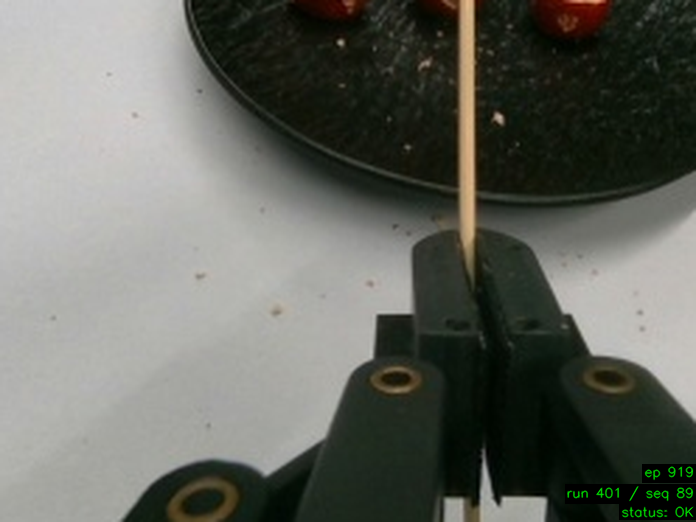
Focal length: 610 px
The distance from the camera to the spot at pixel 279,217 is 186 mm.
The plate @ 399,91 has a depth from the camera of 205 mm.
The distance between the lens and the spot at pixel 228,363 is 158 mm.
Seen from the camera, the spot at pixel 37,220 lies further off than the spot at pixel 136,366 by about 24 mm.
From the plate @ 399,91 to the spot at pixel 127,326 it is 113 mm.
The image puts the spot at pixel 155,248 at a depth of 177 mm.
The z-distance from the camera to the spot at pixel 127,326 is 163 mm.
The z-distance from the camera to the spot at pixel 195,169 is 195 mm.
